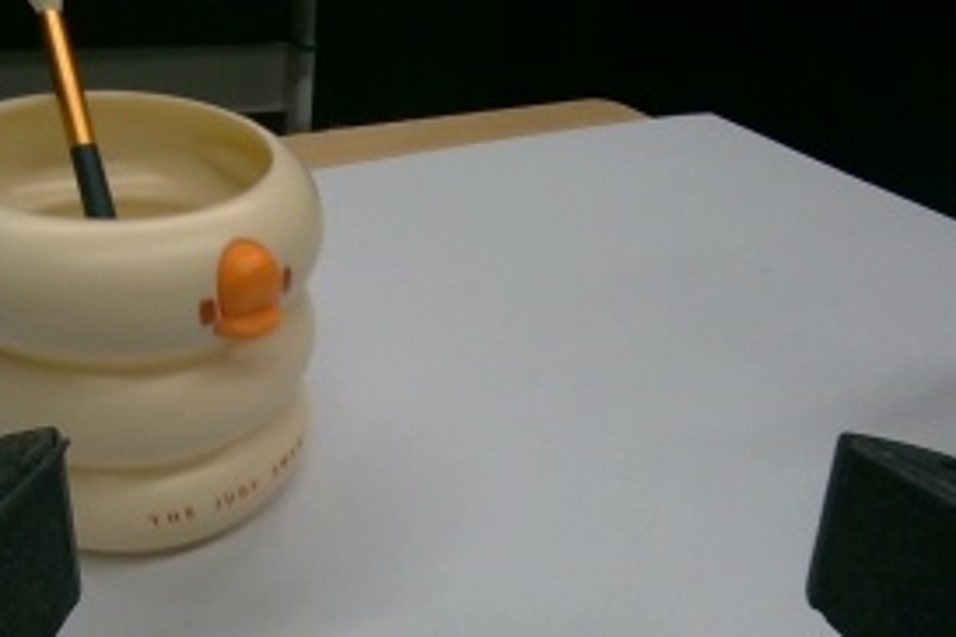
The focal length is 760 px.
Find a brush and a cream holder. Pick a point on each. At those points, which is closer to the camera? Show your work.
Brush: at (96, 201), depth ≈ 19.9 cm
Cream holder: at (124, 327), depth ≈ 15.9 cm
Compare the depths: 15.9 < 19.9
Answer: cream holder
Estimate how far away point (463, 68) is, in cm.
229.6
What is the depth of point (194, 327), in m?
0.164
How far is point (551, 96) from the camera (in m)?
1.452
